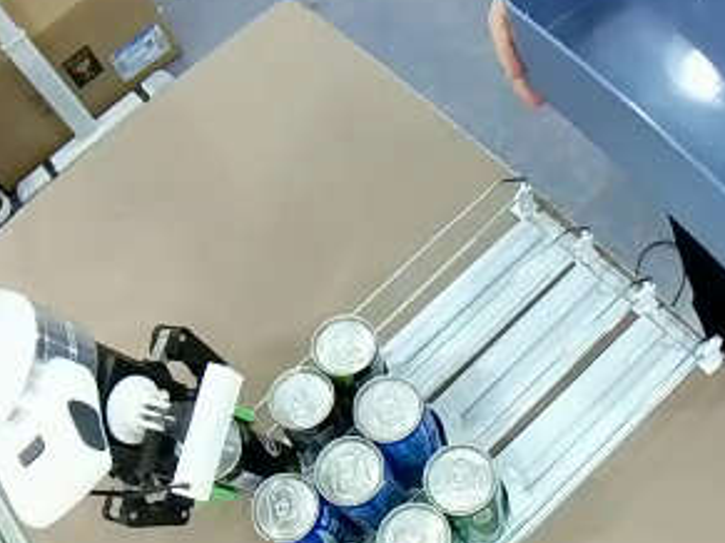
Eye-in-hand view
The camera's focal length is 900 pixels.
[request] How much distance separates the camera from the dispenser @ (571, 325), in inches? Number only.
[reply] 30.6
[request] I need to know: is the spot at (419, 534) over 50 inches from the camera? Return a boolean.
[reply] False
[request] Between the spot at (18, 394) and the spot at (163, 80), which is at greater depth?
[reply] spot at (163, 80)
